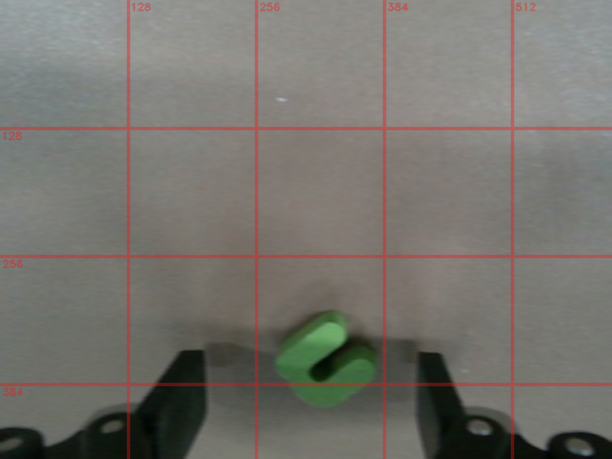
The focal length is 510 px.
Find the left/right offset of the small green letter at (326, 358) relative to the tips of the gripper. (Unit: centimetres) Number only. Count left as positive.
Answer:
-0.6
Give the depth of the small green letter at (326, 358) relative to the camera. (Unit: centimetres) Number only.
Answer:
15.7
